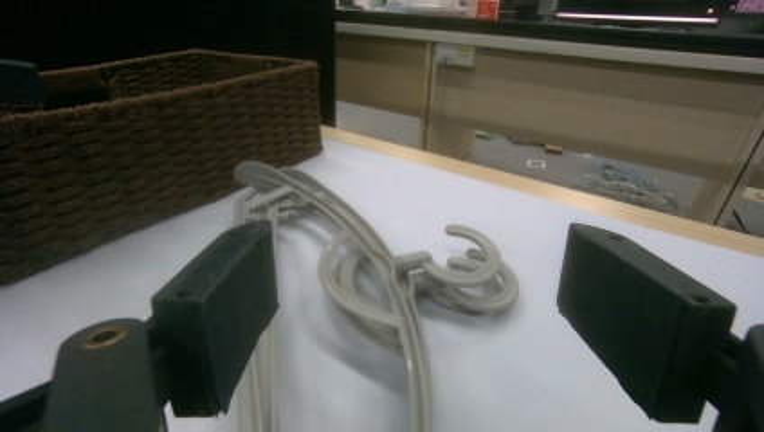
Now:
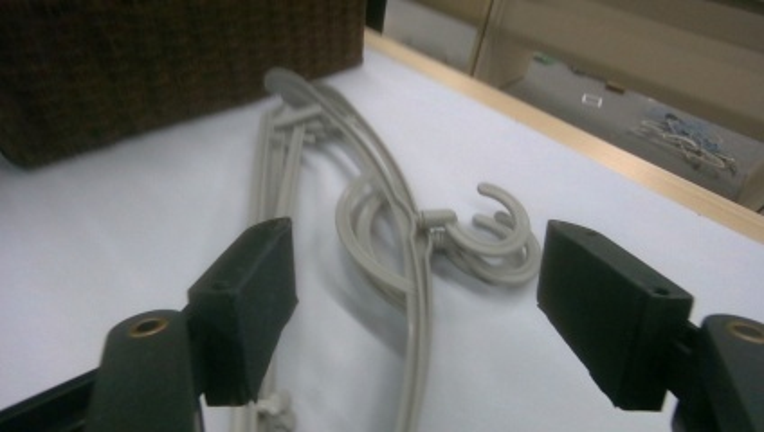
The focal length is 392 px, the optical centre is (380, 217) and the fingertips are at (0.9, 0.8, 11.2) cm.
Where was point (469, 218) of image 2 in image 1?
[444, 262]
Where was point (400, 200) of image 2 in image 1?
[377, 251]
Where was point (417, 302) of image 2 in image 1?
[410, 335]
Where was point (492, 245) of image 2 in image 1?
[469, 276]
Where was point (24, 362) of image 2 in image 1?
out of view
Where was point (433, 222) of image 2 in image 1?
[411, 264]
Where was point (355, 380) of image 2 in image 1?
[362, 427]
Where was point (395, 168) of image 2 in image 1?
[367, 227]
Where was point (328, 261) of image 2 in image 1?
[318, 321]
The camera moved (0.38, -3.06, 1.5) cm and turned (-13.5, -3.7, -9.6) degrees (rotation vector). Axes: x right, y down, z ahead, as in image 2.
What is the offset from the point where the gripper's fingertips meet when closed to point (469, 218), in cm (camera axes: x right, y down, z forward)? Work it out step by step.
Match in image 1: (444, 262)
Lens distortion: small
Without the rotation = (444, 262) rotated by (13.5, 3.7, 9.6) degrees = (469, 182)
Parallax in y = 182 - 218 = -36 px
Pixels from centre = 182 - 217 = -35 px
Depth = (focal length · move down - pixels from centre · move ahead) / parallax = (392 · (-3.06) - (-35) · 1.5) / (-36) = (-1199.52 - (-52.5)) / (-36) = -1147.02 / (-36) = 31.9 cm
Right of the camera = (x - centre x) · depth / focal length = (469 - 380) · 31.9 / 392 = 7.2 cm
Down from the camera = (y - centre y) · depth / focal length = (218 - 217) · 31.9 / 392 = 0.1 cm
From the fingertips = (right, down, depth) - fingertips = (7.2, 0.1, 31.9) - (0.9, 0.8, 11.2) = (6.3, -0.7, 20.7) cm
Between the fingers? no
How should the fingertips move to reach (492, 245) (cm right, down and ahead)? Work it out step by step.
Match in image 1: (469, 276)
Lens distortion: small
Without the rotation = (469, 276) rotated by (13.5, 3.7, 9.6) degrees = (491, 200)
Parallax in y = 200 - 245 = -45 px
Pixels from centre = 200 - 217 = -17 px
Depth = (focal length · move down - pixels from centre · move ahead) / parallax = (392 · (-3.06) - (-17) · 1.5) / (-45) = (-1199.52 - (-25.5)) / (-45) = -1174.02 / (-45) = 26.1 cm
Right of the camera = (x - centre x) · depth / focal length = (492 - 380) · 26.1 / 392 = 7.5 cm
Down from the camera = (y - centre y) · depth / focal length = (245 - 217) · 26.1 / 392 = 1.9 cm
From the fingertips = (right, down, depth) - fingertips = (7.5, 1.9, 26.1) - (0.9, 0.8, 11.2) = (6.6, 1.1, 14.9) cm
Between the fingers? no
